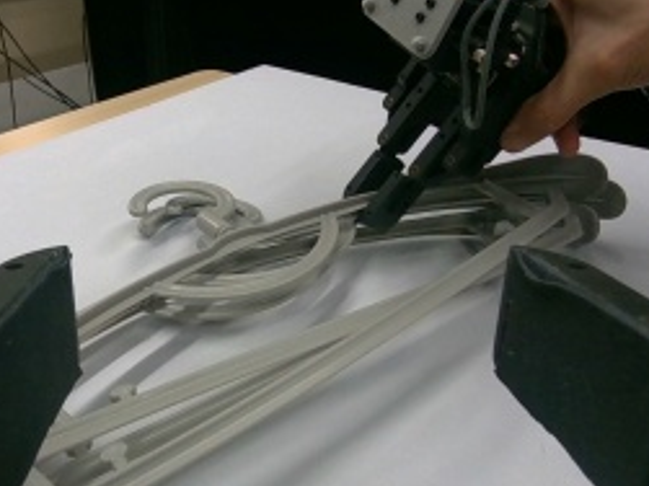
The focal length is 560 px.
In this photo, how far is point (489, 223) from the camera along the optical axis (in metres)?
0.369

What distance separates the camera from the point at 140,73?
146.5cm

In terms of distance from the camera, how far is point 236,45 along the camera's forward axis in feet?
4.326

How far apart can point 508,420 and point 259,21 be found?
46.06 inches

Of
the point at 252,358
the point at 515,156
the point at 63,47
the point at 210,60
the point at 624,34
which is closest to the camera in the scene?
the point at 252,358

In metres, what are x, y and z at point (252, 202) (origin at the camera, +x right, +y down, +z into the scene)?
(-0.054, -0.029, 0.407)

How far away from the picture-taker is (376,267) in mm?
354

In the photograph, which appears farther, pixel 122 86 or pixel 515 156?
pixel 122 86

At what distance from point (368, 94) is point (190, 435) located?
19.60 inches

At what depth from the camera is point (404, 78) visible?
34.0cm

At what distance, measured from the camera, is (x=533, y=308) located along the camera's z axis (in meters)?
0.095

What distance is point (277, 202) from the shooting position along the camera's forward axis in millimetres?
410

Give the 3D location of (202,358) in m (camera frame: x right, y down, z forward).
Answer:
(-0.061, 0.057, 0.273)

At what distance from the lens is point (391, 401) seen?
0.865ft

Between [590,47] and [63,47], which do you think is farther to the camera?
[63,47]

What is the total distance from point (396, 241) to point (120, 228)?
0.602 feet

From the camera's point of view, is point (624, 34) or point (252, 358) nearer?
point (252, 358)

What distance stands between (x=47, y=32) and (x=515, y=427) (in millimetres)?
1761

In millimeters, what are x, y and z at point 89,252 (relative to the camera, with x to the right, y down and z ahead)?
(-148, 6, 336)

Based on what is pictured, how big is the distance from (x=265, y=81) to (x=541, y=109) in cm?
41.0

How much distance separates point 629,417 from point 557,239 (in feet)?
0.941

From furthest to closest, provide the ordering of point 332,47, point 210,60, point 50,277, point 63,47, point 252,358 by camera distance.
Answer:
point 63,47 → point 210,60 → point 332,47 → point 252,358 → point 50,277

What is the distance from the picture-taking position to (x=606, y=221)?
428mm
